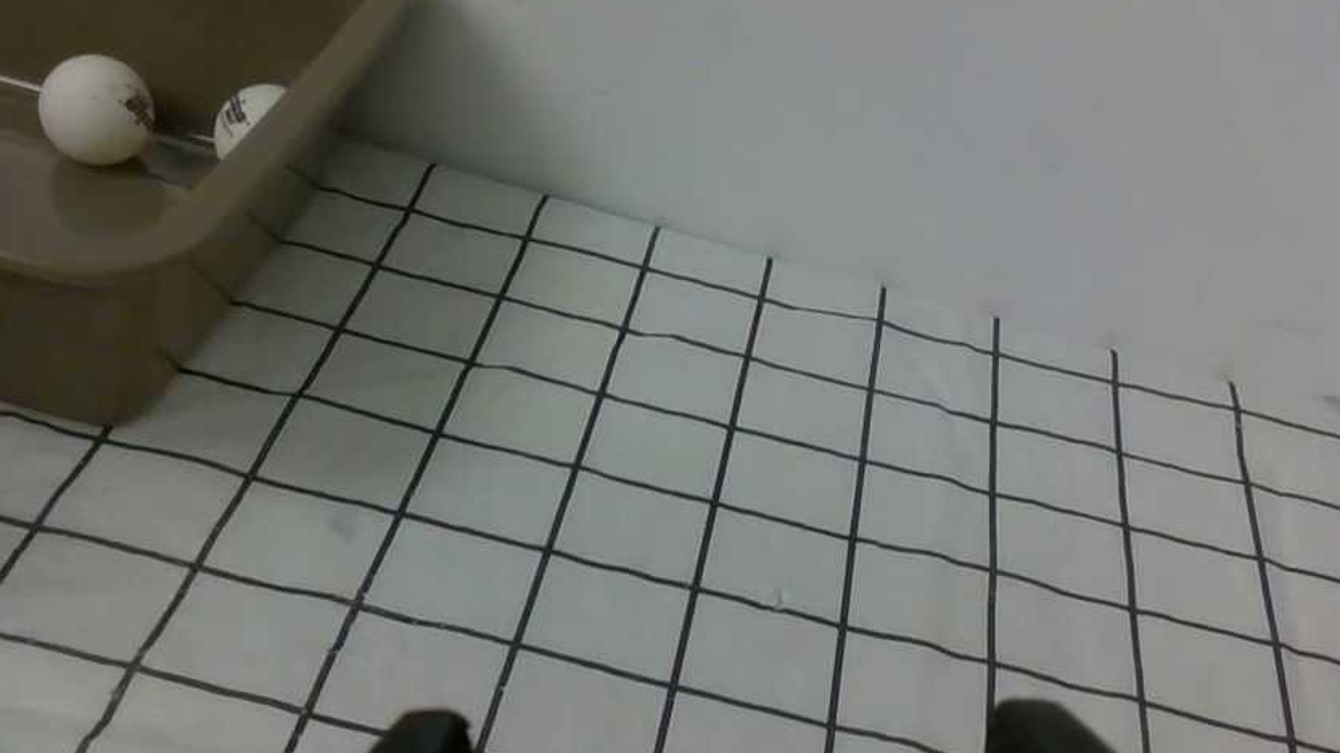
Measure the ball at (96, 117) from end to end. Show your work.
True span ≈ 3.9 cm
Endpoints: (96, 55), (96, 164)
Apparent span = 164 − 55 = 109 px
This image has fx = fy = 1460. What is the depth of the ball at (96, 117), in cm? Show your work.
Depth = focal length × true span ÷ apparent span = 1460 × 3.9 ÷ 109 = 52.2 cm
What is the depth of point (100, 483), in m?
0.442
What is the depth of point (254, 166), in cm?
42.2
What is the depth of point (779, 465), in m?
0.505
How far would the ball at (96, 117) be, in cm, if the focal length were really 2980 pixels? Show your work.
Depth = focal length × true span ÷ apparent span = 2980 × 3.9 ÷ 109 = 106.6 cm
